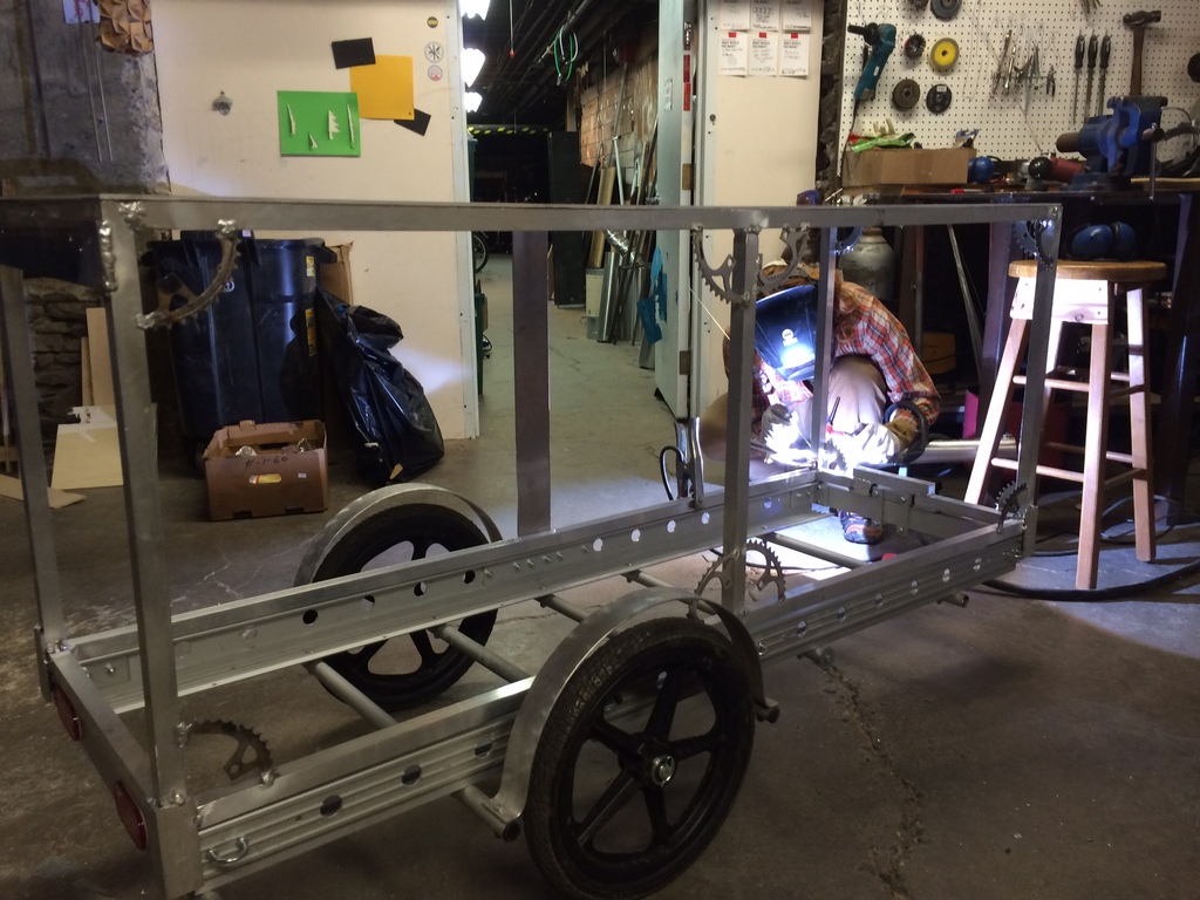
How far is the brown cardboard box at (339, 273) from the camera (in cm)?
435.9
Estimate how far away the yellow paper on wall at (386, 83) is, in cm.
421.1
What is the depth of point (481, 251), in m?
7.682
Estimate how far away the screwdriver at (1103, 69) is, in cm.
433.6
